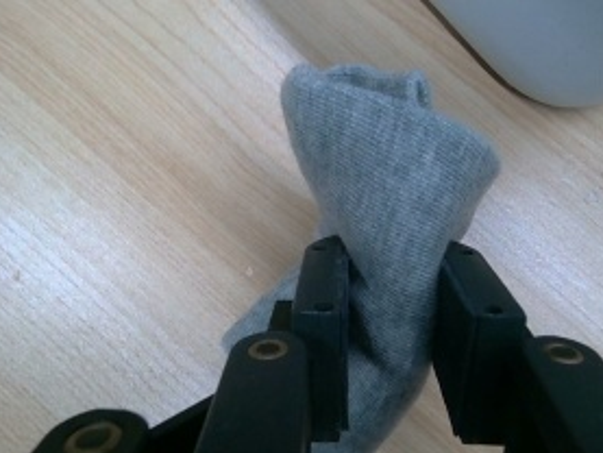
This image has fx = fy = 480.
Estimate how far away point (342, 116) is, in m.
0.08
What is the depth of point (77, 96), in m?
0.14
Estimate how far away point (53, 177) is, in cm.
13.4
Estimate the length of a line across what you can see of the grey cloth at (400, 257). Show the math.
Physical size: about 6.1 cm
Opposite edges: (384, 73), (413, 397)
Size in pixels = sqrt((413 - 384)^2 + (397 - 73)^2) = 325 px
